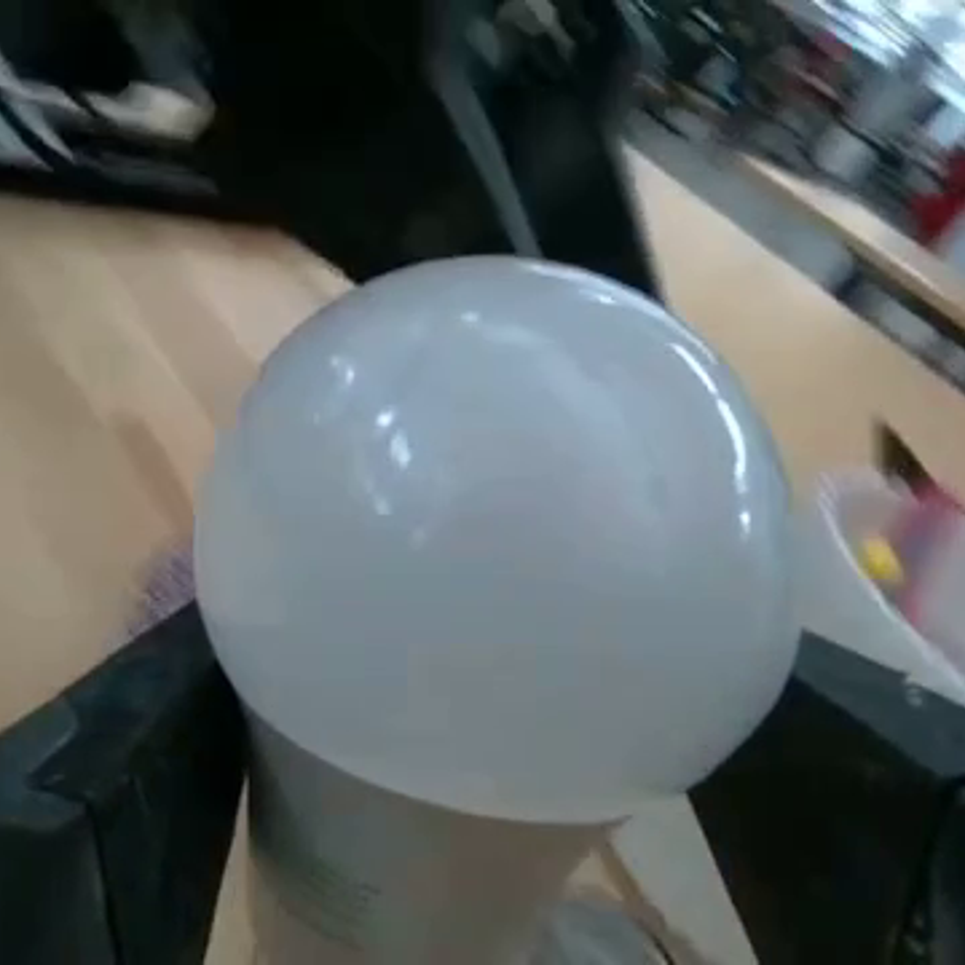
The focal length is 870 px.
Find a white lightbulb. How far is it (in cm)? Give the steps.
Position in the image: (499, 540)
Edge pixels: (208, 634), (790, 586)
Apparent span = sqrt((790 - 208)**2 + (634 - 586)**2) = 584 px
Real span ~ 4.9 cm
Depth = focal length * real span / apparent span = 870 * 4.9 / 584 = 7.3 cm
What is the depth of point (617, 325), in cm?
7.3
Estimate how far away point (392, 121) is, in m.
0.137
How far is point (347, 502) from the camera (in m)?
0.070
